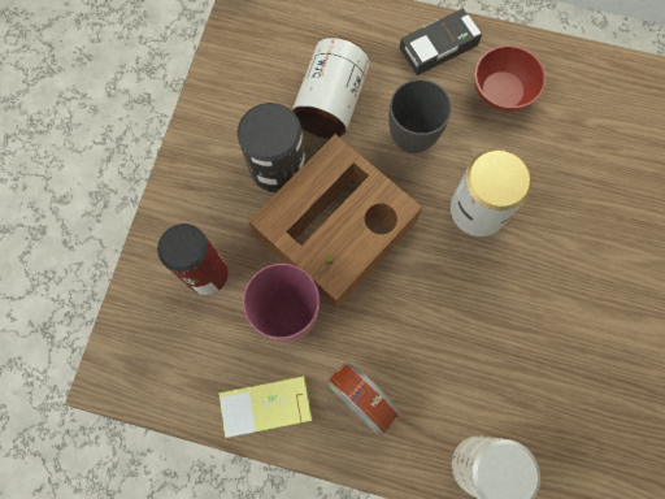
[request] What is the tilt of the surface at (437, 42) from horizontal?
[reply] roughly 0 degrees
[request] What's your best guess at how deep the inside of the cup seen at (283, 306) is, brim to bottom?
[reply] roughly 12.2cm
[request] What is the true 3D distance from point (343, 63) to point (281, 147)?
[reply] roughly 15.5cm
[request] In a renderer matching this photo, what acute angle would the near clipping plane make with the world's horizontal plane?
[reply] roughly 15 degrees
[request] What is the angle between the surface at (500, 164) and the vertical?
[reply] roughly 90 degrees
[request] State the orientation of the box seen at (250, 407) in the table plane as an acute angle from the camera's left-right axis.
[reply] roughly 11 degrees
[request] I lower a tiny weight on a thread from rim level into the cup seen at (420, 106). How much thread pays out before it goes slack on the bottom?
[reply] roughly 8.2cm
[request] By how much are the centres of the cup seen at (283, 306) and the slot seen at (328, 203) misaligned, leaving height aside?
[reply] roughly 13.8cm
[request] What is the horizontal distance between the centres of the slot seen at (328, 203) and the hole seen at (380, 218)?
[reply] roughly 6.6cm
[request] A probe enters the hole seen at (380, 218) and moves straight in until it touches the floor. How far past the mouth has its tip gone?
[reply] roughly 3.8cm
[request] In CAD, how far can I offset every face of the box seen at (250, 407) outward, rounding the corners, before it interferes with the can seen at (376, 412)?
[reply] roughly 3.0cm
